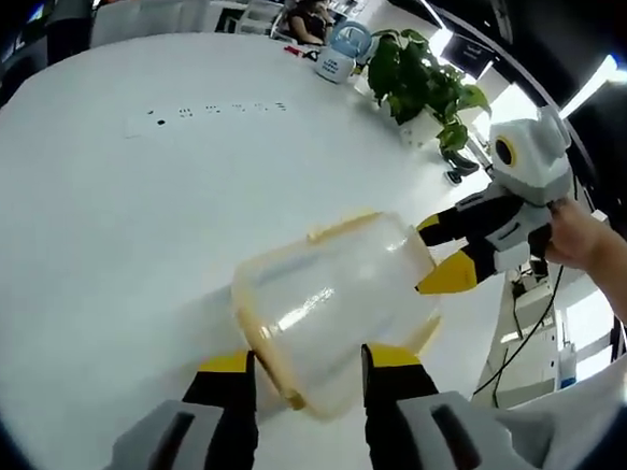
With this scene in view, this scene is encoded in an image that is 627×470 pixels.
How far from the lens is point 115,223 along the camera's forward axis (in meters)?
0.150

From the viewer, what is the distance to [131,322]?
12.4cm

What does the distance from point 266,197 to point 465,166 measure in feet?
2.488

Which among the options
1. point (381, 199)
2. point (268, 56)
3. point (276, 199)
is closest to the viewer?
point (276, 199)

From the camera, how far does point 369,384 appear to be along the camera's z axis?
0.075 meters

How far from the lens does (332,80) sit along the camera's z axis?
0.551 metres

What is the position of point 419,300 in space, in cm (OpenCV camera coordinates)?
(8.7, 5.3, 16.6)

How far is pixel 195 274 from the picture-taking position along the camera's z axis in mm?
169

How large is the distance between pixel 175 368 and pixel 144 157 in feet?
0.715

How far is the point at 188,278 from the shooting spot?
6.50 inches

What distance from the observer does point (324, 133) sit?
367 mm

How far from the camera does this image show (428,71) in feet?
1.215

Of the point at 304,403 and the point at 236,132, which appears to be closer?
the point at 304,403

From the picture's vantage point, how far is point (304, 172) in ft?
0.952

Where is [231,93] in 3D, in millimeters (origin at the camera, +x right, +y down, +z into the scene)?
(-140, -249, 322)

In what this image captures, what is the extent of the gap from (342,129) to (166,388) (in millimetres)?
463

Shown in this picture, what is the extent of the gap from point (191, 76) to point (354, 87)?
1.696 ft

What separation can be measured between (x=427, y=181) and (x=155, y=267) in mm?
541

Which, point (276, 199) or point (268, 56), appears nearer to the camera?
point (276, 199)

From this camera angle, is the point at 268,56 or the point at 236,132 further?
the point at 268,56

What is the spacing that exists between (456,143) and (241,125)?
1.750 feet

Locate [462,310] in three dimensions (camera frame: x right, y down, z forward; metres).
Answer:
(0.258, 0.126, 0.314)

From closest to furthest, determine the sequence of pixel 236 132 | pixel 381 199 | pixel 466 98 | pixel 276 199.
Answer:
pixel 276 199 → pixel 236 132 → pixel 381 199 → pixel 466 98
